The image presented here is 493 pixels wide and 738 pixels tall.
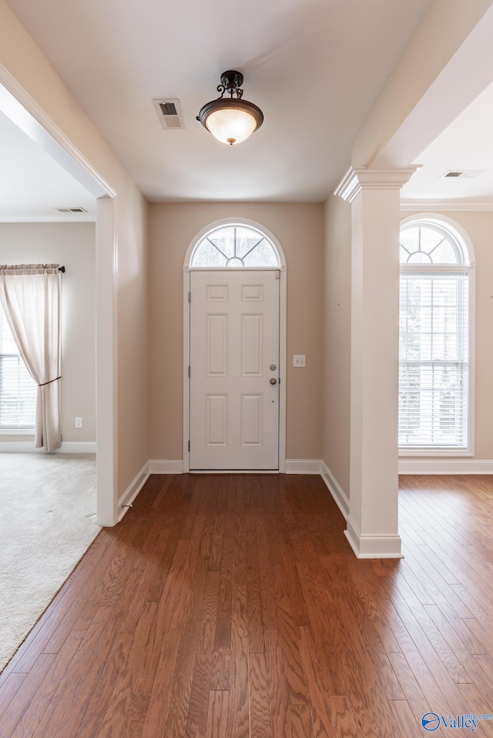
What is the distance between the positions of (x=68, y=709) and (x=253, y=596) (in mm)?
953

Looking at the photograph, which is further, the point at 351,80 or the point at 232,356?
the point at 232,356

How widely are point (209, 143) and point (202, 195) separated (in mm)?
1073

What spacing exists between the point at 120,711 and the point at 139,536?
54.4 inches

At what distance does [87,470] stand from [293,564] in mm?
2631

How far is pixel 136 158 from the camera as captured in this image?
3.09 m

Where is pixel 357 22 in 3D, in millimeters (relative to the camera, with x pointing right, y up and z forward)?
(470, 1464, 1764)

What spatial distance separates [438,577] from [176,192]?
141 inches

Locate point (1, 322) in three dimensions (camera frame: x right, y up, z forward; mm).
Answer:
(-2875, 552, 4910)

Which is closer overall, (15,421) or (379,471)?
(379,471)

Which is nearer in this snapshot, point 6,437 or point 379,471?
point 379,471

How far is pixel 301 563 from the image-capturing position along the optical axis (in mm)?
2484

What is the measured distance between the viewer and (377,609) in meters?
2.06

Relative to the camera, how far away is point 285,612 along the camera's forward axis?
6.69 ft

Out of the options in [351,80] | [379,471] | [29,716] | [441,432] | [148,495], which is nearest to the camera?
[29,716]

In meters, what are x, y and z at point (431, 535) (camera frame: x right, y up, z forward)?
(1.28, -1.15, 2.88)

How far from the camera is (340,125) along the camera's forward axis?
2.62m

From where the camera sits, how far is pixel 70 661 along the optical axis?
5.65ft

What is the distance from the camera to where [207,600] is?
6.99ft

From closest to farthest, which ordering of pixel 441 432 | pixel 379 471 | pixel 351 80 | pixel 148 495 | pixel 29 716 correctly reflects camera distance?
1. pixel 29 716
2. pixel 351 80
3. pixel 379 471
4. pixel 148 495
5. pixel 441 432

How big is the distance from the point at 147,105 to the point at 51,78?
0.53 m

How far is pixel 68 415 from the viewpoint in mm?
4957

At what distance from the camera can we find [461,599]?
2.16m
